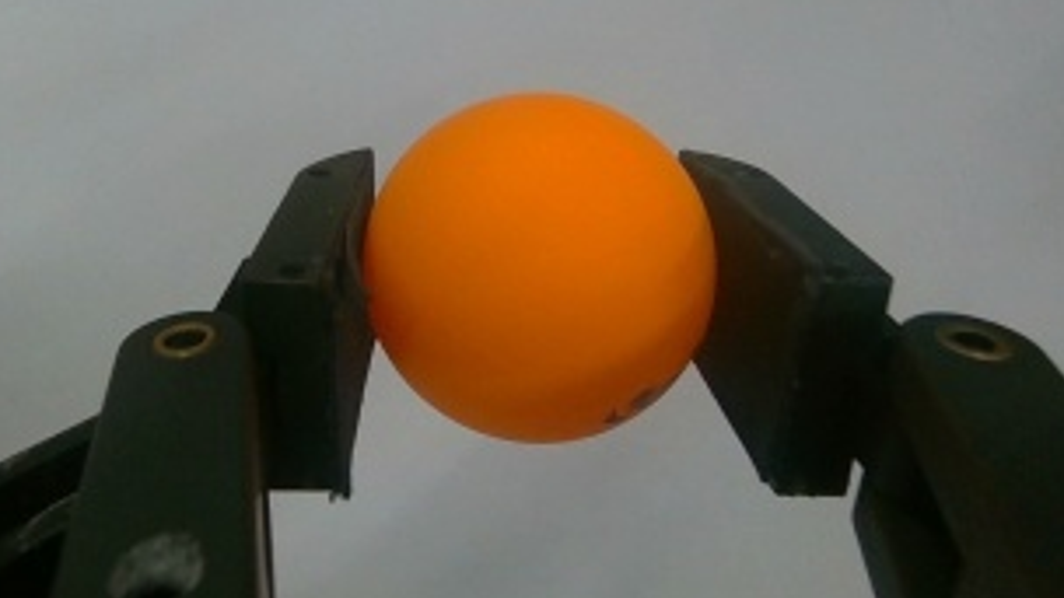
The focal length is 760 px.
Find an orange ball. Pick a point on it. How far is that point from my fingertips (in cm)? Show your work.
Where the fingertips would meet: pixel (516, 216), depth ≈ 11.2 cm
Orange ball: pixel (537, 236), depth ≈ 8.2 cm
Ahead = object depth − fingertip depth = 8.2 − 11.2 = -3.0 cm
Right of the fingertips ≈ 0.0 cm
Down from the fingertips ≈ 0.2 cm
Distance = √(ahead² + right² + down²) = √((-3.0)² + 0.0² + 0.2²) = 3.0 cm
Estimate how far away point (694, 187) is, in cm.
9.9
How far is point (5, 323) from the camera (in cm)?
20.9
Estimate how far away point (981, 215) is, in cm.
26.3
